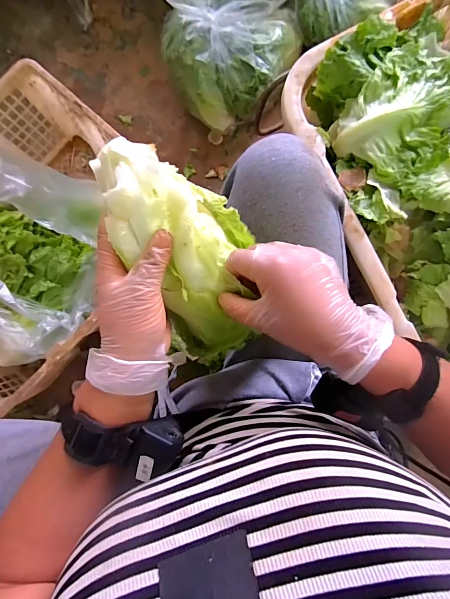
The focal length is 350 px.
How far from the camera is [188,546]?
0.194 m

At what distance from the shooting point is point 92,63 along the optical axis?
83.5cm

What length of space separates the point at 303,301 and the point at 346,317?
0.110 feet

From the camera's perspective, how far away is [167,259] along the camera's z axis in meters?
0.286

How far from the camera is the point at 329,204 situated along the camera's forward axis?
38.0cm

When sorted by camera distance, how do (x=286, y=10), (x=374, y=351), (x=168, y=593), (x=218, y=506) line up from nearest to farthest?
1. (x=168, y=593)
2. (x=218, y=506)
3. (x=374, y=351)
4. (x=286, y=10)

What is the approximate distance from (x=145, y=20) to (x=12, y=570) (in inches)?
40.14

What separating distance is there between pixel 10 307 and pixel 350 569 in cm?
55.3

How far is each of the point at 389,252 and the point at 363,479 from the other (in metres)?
0.334

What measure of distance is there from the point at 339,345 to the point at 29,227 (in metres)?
0.580

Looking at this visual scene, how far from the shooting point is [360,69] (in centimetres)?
40.8

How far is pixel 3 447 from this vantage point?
438 millimetres

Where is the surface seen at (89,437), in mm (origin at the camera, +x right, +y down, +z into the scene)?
(-105, 109, 282)

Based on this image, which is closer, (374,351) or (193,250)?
(374,351)

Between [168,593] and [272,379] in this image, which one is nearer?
[168,593]

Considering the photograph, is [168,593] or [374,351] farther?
[374,351]

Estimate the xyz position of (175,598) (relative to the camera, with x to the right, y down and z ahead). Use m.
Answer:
(-0.024, 0.153, 0.177)

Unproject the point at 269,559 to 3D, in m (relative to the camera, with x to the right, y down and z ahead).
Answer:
(0.024, 0.137, 0.177)

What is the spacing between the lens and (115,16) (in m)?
0.835

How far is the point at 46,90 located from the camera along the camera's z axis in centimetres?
61.5

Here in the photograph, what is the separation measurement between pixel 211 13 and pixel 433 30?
1.349ft

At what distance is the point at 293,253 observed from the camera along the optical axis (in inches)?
10.26

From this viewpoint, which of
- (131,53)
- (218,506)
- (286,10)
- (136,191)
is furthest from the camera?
(131,53)
